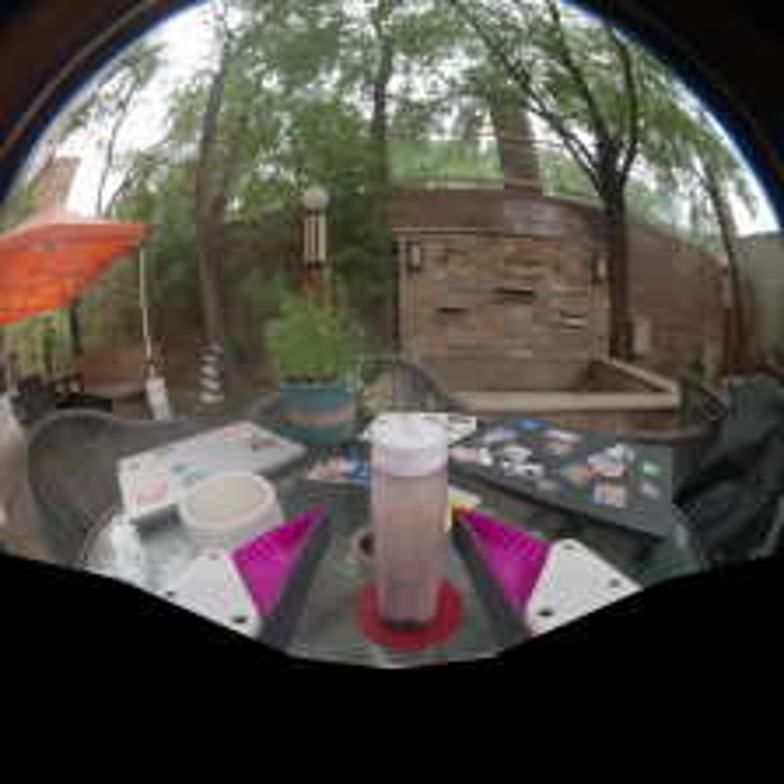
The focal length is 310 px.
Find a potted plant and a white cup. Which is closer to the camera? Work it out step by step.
Potted plant: pixel (316, 355), depth ≈ 50.7 cm
White cup: pixel (225, 509), depth ≈ 24.4 cm
Compare the depths: 24.4 < 50.7
Closer: white cup
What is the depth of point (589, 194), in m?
2.538
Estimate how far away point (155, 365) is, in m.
2.616
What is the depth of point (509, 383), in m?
3.295
